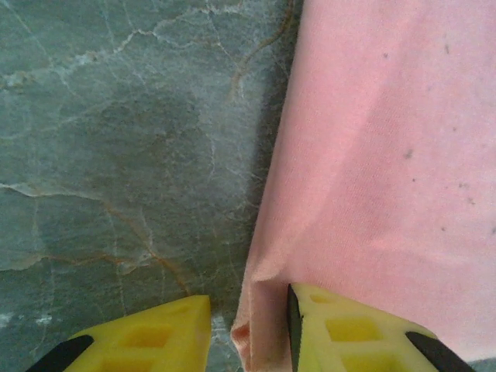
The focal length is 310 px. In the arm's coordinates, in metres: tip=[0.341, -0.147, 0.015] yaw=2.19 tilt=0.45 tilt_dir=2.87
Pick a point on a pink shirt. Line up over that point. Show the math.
Pink shirt: pixel (387, 155)
Going straight down, the gripper lands at: (247, 298)
Offset right in the image ≈ 0.051 m
Offset up in the image ≈ 0.042 m
Image right, in the arm's axes = (cos(yaw), sin(yaw)) = (cos(2.19), sin(2.19)) = (-0.580, 0.814)
Image up, in the arm's axes = (-sin(yaw), cos(yaw)) = (-0.814, -0.580)
Move = offset right × image right + offset up × image up = 0.051 × (-0.580, 0.814) + 0.042 × (-0.814, -0.580) = (-0.064, 0.017) m
Goal = tip + move = (0.341, -0.147) + (-0.064, 0.017) = (0.277, -0.130) m
Distance to move = √((-0.064)² + 0.017²) = 0.066 m
Lined up to begin with (within 0.02 m)? 0.066 ≥ 0.02, so no
